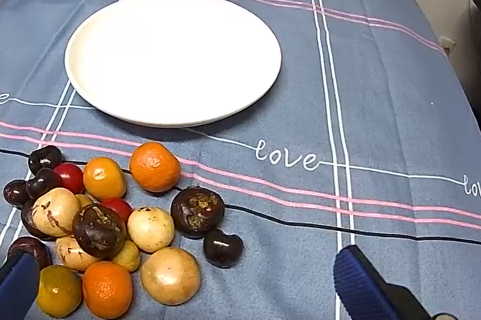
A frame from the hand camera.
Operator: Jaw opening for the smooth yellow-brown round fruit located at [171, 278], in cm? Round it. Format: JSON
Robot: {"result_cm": 4}
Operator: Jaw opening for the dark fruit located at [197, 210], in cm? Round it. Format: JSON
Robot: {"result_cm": 4}
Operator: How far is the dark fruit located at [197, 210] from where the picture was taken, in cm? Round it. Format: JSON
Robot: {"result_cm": 29}
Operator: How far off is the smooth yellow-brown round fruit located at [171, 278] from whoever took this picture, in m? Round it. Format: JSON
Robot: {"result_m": 0.25}
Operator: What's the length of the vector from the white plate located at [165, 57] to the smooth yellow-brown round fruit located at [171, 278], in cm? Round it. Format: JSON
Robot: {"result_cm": 28}
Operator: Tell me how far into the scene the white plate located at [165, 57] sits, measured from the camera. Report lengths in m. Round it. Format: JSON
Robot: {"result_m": 0.43}
